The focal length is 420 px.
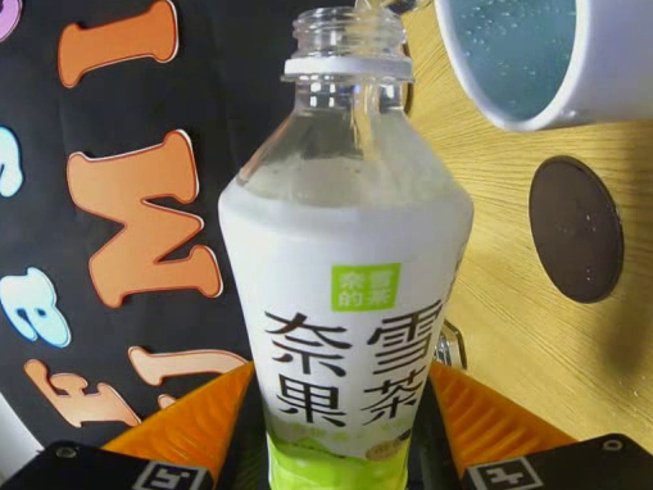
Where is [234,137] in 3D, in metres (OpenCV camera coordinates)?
(-0.166, -0.214, 0.712)

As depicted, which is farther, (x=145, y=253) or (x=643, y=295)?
(x=145, y=253)

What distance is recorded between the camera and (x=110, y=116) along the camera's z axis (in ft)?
2.321

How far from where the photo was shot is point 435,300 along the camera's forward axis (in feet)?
0.308

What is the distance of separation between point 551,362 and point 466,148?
0.224 meters

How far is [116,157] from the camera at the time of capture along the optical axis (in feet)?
2.354

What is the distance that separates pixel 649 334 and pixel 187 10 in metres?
0.875

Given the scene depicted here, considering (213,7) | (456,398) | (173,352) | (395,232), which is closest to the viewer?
(395,232)

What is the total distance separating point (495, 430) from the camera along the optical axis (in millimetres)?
97

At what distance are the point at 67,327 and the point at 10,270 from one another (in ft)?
0.696

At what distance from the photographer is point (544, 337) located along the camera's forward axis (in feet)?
0.899

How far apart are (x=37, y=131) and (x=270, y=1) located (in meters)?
0.583

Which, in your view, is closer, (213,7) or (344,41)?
(344,41)

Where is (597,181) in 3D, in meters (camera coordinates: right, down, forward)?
(0.134, -0.032, 0.176)

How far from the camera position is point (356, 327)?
0.088 metres

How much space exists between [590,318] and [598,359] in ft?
0.103

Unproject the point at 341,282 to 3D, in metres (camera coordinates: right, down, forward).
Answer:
(0.003, 0.009, 0.082)

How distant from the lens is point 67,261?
779 millimetres

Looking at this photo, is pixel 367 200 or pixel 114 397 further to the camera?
pixel 114 397

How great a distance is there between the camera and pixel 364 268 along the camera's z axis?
0.080 meters

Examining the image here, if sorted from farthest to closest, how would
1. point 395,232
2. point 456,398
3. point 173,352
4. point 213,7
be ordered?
point 173,352
point 213,7
point 456,398
point 395,232

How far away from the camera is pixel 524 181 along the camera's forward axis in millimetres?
262

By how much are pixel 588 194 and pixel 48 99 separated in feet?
3.125
